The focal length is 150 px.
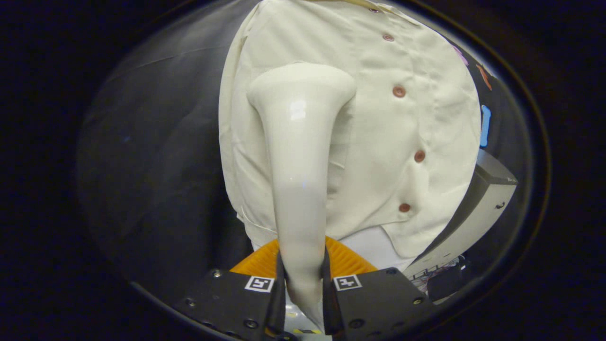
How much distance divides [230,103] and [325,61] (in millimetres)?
127

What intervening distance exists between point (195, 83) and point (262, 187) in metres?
0.304

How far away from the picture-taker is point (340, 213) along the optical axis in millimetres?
190

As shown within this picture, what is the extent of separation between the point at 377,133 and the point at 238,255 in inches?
21.32

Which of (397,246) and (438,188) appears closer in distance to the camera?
(438,188)

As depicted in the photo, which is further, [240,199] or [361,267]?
[240,199]

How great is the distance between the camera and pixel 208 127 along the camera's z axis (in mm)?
271

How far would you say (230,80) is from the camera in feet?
0.476

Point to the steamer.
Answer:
[300, 156]

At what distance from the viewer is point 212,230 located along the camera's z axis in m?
0.334

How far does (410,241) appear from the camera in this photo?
18.9cm

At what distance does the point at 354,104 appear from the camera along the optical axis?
5.24 inches

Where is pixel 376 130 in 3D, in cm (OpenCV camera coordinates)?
(7.0, -5.3, 14.0)

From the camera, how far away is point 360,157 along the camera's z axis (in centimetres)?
15.7

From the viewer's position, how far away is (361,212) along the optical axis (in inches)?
7.20

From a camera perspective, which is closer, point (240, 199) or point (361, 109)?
point (361, 109)

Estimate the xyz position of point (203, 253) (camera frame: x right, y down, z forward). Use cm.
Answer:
(-29.2, 24.9, 31.2)

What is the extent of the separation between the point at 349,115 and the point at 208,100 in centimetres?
30.2
